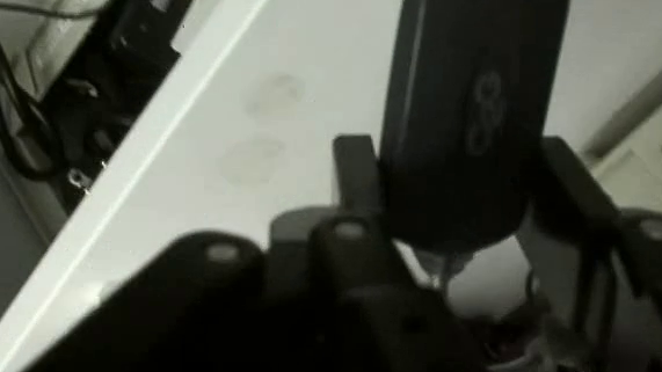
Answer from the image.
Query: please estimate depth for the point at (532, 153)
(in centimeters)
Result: Roughly 16.3 centimeters from the viewpoint.
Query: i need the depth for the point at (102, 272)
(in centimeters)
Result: It's 29.2 centimeters away.
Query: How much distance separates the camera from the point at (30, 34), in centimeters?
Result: Close to 55.2 centimeters.
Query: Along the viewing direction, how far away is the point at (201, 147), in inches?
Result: Somewhere near 10.4 inches.
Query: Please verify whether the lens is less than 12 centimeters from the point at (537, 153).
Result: no
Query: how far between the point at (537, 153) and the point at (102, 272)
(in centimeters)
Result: About 17.8 centimeters, straight-line.
